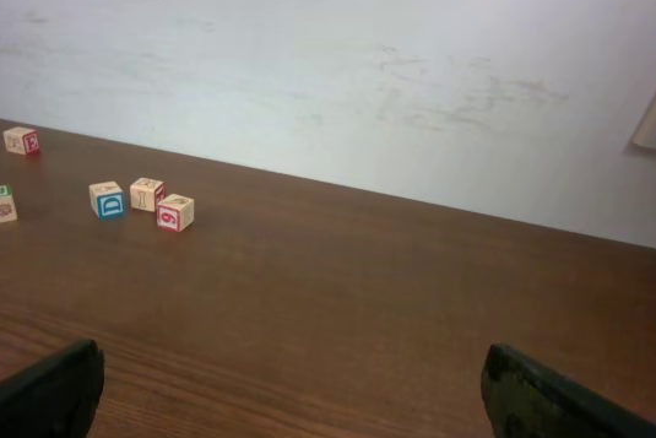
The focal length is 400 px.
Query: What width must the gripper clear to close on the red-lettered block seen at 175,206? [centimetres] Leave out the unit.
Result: 4.1
